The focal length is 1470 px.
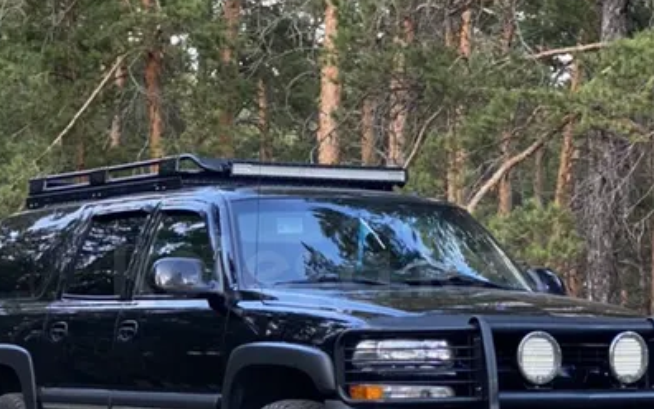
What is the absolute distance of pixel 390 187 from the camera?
373 inches

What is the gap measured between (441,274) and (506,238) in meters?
9.99

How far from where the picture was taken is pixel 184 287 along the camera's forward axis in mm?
7859

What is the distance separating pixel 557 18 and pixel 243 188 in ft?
68.2

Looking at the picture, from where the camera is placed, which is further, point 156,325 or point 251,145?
point 251,145

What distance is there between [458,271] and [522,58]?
1068 centimetres

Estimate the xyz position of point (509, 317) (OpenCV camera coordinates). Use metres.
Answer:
(0.88, 0.54, 7.06)

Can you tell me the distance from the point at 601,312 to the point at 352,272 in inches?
55.6

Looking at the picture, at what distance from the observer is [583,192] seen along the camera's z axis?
22497 millimetres

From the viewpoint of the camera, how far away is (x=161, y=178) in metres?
9.27

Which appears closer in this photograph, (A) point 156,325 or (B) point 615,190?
(A) point 156,325

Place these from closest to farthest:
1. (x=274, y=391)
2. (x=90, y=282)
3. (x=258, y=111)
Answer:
(x=274, y=391), (x=90, y=282), (x=258, y=111)

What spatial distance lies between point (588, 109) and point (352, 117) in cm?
814

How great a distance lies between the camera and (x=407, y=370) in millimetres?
6957

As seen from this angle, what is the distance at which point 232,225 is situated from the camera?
8294 mm

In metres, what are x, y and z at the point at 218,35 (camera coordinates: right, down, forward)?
(-1.79, -2.79, 24.42)

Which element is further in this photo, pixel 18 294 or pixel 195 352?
pixel 18 294

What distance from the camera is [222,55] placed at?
26121 millimetres

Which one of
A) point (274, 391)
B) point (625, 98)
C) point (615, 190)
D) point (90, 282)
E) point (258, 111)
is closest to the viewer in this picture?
point (274, 391)

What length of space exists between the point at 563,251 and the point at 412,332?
11.0 meters

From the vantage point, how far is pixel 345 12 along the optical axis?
17085mm

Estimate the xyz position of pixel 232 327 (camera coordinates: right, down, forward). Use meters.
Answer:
(-0.51, 0.66, 7.85)

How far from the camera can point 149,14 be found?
81.5 ft
